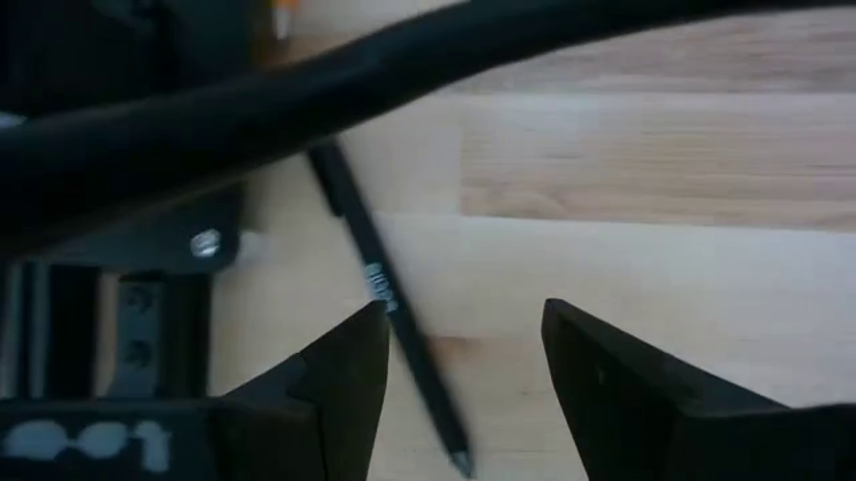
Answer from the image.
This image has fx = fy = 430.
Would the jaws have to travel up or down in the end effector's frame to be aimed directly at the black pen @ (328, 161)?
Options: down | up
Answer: up
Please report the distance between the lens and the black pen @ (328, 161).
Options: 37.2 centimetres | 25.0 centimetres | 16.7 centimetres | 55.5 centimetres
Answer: 16.7 centimetres
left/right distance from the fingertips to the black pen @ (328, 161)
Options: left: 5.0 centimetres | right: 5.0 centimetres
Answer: left: 5.0 centimetres
